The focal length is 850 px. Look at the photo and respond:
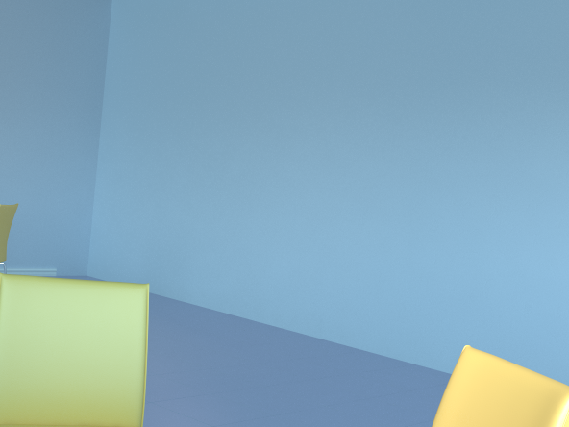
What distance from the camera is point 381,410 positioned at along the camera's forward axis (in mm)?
3899

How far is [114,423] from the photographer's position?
6.42ft

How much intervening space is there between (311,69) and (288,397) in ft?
8.93

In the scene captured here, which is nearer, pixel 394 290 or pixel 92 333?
pixel 92 333

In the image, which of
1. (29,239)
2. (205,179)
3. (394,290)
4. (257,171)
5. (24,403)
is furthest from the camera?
(29,239)

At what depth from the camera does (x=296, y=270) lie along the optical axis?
19.3 feet

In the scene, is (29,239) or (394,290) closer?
(394,290)

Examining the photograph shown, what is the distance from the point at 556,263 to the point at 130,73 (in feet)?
13.9

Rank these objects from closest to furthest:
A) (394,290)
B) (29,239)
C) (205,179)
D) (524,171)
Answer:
(524,171), (394,290), (205,179), (29,239)

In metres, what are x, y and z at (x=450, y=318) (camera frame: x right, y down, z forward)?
(0.97, 0.62, 4.97)

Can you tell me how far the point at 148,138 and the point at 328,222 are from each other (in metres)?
2.17

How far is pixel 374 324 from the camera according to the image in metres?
5.37

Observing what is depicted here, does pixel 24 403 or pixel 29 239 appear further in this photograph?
pixel 29 239

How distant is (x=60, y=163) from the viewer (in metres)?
7.41

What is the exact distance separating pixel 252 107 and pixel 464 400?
4.91 m

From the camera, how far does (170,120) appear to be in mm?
6964

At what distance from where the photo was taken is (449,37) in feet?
17.2

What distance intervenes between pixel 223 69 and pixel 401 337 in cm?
256

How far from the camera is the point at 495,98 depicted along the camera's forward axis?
16.3 feet

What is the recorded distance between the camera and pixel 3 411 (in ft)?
6.15

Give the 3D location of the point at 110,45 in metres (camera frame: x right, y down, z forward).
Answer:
(-1.56, -1.49, 7.65)

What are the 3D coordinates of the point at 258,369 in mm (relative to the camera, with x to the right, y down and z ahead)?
(-140, 828, 4484)

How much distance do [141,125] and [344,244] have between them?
2.50 meters
